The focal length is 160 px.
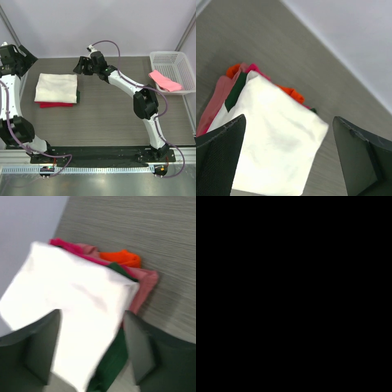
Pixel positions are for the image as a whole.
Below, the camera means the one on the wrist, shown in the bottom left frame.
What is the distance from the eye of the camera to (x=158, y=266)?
0.943ft

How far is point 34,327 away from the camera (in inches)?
3.81

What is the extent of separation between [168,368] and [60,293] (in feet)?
0.831

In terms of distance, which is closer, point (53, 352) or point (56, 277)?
point (53, 352)

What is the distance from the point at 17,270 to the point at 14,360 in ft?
1.804

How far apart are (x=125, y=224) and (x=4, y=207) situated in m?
0.354

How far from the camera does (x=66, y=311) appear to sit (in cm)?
28.7

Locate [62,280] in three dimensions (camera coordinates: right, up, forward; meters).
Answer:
(-0.065, 0.025, 0.288)

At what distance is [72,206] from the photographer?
46.3 cm

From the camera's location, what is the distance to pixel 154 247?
0.296 metres

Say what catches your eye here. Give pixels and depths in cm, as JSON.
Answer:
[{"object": "cream shirt", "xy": [73, 298], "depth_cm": 27.8}]

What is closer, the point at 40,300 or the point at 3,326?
the point at 40,300

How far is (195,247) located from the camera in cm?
25.5

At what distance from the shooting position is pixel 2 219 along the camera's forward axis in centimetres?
45.1

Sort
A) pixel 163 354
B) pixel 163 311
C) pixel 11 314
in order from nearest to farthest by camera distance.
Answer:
pixel 163 354
pixel 163 311
pixel 11 314

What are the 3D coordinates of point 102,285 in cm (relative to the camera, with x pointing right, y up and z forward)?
(0.7, 1.3, 23.9)

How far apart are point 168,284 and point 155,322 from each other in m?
0.069

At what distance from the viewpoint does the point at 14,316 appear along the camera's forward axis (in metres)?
0.354
